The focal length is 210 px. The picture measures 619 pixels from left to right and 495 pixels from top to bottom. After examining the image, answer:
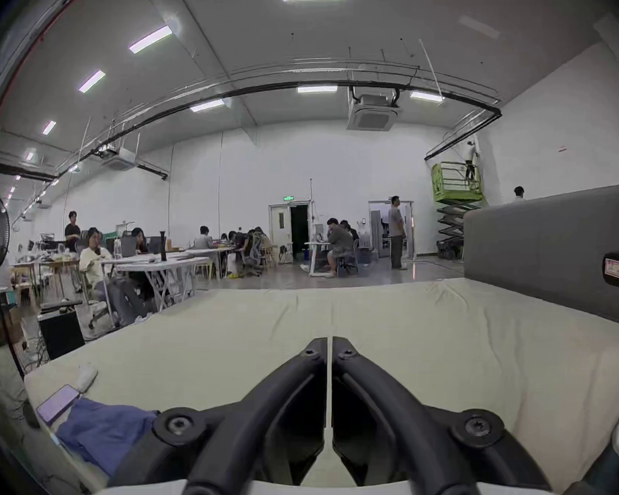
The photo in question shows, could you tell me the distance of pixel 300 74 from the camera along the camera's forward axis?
4.438 metres

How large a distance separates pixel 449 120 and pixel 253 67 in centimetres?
724.2

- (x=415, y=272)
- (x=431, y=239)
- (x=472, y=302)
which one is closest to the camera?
(x=472, y=302)

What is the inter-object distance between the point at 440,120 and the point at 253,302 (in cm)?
909.4

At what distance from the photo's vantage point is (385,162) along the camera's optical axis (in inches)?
276.34

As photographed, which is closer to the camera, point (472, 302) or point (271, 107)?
point (472, 302)

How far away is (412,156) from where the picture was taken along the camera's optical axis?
6.923 metres

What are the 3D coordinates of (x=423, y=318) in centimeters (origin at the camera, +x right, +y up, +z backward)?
(46.0, -29.5, -75.3)

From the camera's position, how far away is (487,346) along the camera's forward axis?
440 millimetres

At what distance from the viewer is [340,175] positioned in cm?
714.8

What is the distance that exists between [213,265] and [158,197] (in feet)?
17.832

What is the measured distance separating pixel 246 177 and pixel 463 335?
25.847ft

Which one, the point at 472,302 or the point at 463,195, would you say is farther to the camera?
the point at 463,195

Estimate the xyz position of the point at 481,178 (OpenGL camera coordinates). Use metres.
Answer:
(6.021, 2.467, -5.563)

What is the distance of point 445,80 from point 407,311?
6.549 meters

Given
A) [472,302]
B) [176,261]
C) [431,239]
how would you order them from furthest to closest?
1. [431,239]
2. [176,261]
3. [472,302]

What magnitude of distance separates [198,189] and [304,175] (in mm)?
4197

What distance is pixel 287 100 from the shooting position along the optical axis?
229.50 inches

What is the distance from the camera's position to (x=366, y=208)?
714.7 cm

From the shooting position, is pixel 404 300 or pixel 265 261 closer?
pixel 404 300

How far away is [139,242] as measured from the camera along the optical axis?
2.376m

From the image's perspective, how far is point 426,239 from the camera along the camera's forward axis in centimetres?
704.6

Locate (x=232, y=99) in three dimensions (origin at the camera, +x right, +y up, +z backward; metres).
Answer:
(-2.304, 4.198, -4.875)
